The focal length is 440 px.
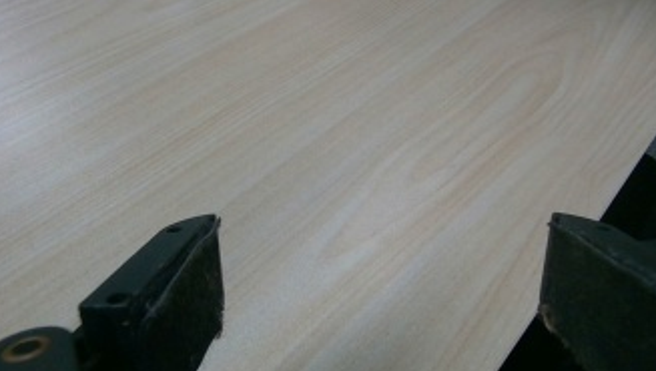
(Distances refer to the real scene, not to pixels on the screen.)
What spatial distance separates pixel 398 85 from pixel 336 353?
0.13m

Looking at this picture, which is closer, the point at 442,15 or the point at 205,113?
the point at 205,113

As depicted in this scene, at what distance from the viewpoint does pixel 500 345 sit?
0.14 meters

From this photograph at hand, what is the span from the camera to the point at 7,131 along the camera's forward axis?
18.7cm

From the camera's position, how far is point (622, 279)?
0.07 m

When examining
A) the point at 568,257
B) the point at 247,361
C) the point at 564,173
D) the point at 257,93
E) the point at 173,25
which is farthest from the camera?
the point at 173,25

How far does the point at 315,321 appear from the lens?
13.9 cm

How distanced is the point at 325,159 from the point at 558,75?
13.6 centimetres

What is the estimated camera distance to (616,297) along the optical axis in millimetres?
71

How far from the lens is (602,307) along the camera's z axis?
0.07 meters

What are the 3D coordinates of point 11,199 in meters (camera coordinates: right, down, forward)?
(-0.118, 0.005, 0.166)

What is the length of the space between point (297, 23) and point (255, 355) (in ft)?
0.59

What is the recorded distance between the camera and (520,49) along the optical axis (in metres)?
0.24

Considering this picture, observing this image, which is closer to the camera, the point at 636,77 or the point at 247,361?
the point at 247,361

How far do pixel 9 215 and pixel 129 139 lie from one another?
0.05m

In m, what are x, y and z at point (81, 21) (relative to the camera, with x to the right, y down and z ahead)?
(-0.130, -0.087, 0.238)

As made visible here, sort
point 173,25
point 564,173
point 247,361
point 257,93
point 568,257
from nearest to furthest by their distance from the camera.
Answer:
1. point 568,257
2. point 247,361
3. point 564,173
4. point 257,93
5. point 173,25

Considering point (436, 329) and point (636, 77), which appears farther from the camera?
point (636, 77)

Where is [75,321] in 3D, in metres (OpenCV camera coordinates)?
(-0.079, 0.043, 0.137)

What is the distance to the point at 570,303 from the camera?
0.277ft

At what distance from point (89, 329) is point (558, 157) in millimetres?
187

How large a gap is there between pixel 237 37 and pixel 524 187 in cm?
16.1

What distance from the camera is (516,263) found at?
15.4cm
